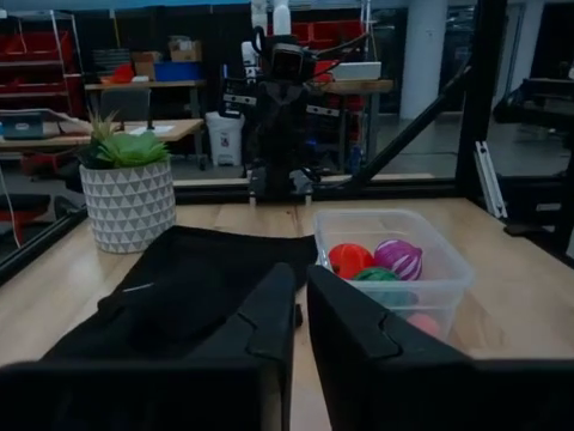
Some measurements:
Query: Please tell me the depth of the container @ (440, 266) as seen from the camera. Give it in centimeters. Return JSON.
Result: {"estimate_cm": 36.8}
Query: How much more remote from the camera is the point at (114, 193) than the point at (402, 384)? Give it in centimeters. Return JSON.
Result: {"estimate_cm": 48.7}
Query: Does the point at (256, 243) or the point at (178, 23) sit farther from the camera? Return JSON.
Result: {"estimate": "point at (178, 23)"}
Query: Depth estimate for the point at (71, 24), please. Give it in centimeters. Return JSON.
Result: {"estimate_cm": 437.3}
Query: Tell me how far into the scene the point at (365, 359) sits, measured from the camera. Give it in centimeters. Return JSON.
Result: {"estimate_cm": 6.3}
